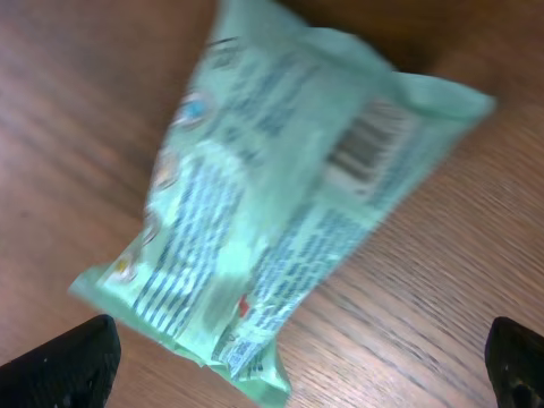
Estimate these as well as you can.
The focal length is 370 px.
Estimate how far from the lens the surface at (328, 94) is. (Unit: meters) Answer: around 0.098 meters
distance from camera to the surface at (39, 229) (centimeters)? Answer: around 16.4 centimeters
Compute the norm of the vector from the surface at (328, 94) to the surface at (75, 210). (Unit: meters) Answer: around 0.117 meters
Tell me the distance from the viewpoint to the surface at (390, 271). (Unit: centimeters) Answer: around 14.2 centimeters
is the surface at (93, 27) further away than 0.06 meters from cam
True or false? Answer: true
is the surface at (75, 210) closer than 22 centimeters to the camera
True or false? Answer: true
